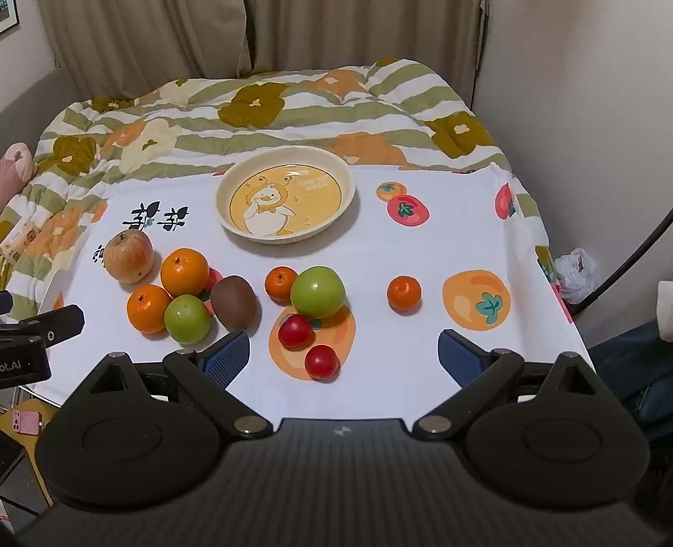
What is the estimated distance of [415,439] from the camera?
5.2 centimetres

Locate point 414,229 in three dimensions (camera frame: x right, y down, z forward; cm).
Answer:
(10.0, -3.9, 41.4)

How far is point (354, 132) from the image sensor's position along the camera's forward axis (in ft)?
2.835

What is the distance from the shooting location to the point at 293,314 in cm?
32.0

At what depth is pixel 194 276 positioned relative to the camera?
1.078 ft

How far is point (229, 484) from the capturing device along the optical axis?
0.039 metres

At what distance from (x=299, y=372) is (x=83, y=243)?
0.433 meters

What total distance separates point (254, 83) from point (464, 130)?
787mm

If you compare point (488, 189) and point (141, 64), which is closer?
point (488, 189)

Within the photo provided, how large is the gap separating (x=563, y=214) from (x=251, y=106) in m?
1.096

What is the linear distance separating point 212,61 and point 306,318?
1332 mm

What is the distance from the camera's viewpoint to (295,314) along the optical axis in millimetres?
319

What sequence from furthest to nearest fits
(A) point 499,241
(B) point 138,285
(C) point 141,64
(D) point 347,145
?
(C) point 141,64
(D) point 347,145
(A) point 499,241
(B) point 138,285

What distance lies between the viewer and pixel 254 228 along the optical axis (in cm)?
41.1

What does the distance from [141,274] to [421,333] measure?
354 mm

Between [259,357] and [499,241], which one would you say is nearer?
[259,357]

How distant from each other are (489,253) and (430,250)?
0.084m

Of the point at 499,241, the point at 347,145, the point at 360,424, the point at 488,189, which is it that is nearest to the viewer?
the point at 360,424

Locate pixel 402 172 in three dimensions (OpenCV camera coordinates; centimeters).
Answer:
(10.1, -14.2, 49.6)

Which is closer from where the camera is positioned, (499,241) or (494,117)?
(499,241)

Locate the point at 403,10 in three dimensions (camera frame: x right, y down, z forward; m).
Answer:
(0.276, -1.088, 1.034)

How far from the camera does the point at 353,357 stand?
12.21 inches

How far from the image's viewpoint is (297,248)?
39.7 centimetres
